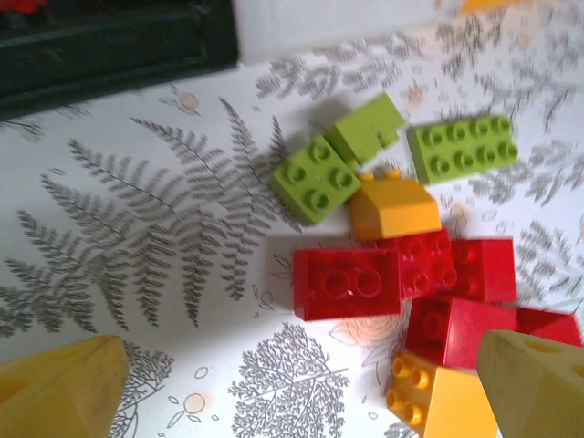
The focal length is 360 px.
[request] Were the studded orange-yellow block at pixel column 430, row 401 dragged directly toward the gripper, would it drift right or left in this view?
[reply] left
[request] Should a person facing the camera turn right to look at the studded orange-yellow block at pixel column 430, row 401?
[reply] no
